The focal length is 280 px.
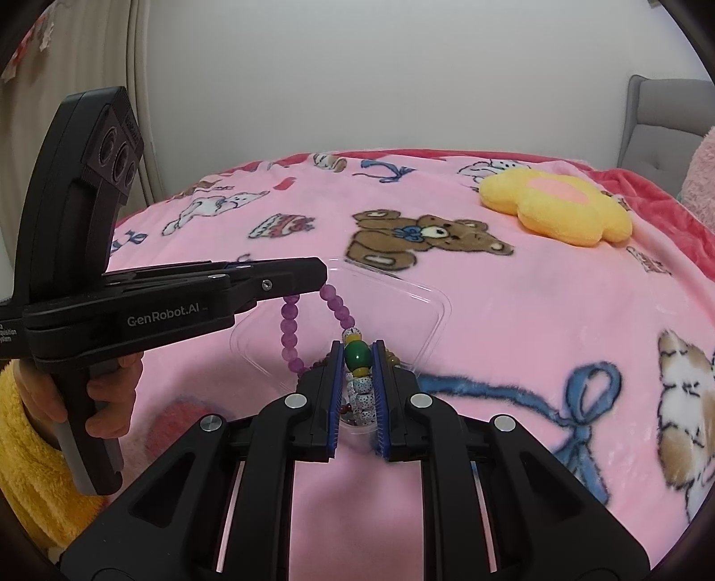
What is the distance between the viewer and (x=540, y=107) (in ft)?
2.579

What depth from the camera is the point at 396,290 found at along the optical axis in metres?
0.267

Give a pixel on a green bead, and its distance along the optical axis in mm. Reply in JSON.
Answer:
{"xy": [357, 355], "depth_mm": 115}

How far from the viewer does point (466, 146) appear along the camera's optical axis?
100.7 cm

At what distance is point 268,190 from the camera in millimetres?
680

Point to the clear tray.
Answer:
[428,308]

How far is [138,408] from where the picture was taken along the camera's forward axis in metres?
0.163

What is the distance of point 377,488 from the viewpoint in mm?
124

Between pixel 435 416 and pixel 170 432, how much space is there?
0.645ft

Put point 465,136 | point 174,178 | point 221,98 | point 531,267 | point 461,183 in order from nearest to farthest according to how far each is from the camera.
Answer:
1. point 531,267
2. point 461,183
3. point 465,136
4. point 221,98
5. point 174,178

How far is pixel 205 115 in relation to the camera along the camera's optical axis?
1.296 metres

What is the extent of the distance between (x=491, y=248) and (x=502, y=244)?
0.022 meters

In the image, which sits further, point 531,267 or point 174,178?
point 174,178

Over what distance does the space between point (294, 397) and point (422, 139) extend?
121.9cm

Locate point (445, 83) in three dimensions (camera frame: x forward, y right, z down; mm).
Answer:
(883, 375, -833)

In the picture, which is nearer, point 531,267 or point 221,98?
point 531,267

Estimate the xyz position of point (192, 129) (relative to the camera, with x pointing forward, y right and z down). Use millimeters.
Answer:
(1378, -1090, -1019)

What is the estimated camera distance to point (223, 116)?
1275mm

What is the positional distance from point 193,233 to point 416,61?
109.4 centimetres

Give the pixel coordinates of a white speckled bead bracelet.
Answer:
(363,393)

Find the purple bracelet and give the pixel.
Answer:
(289, 330)
